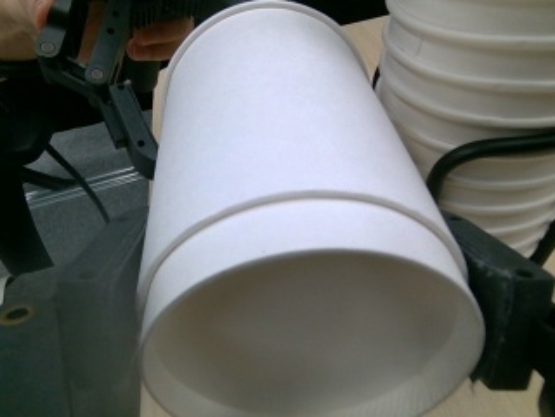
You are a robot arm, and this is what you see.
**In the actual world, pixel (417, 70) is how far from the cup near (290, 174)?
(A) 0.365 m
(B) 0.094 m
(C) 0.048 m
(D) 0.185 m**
B

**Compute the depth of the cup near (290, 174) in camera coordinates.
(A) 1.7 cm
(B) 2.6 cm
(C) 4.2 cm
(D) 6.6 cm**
D

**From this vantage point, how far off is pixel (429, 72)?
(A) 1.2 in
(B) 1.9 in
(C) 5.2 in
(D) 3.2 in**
C

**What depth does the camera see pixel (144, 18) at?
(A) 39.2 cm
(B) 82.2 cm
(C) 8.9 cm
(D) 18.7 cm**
D

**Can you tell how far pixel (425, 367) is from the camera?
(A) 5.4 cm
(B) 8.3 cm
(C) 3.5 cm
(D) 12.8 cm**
B

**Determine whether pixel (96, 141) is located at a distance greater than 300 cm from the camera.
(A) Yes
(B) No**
B

